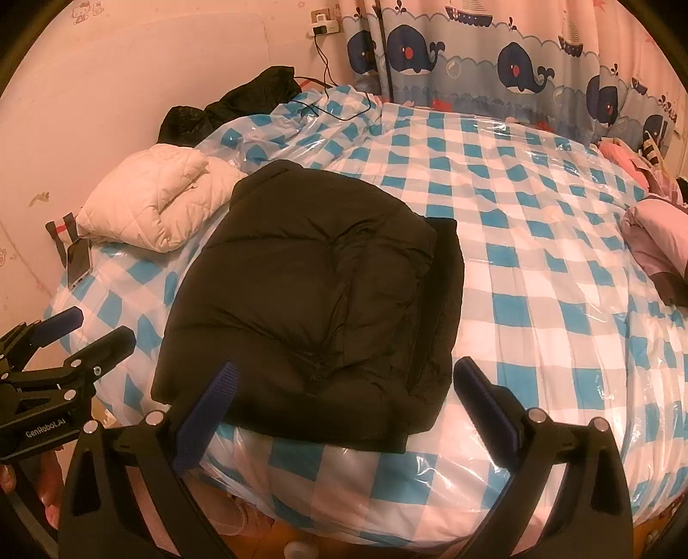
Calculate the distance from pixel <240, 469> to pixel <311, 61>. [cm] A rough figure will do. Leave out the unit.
145
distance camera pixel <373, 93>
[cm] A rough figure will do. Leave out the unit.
93
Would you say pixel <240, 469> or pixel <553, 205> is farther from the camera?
pixel <553, 205>
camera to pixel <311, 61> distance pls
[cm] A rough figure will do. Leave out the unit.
91
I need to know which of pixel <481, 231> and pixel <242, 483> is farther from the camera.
pixel <481, 231>
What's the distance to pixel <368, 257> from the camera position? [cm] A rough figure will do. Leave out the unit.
23
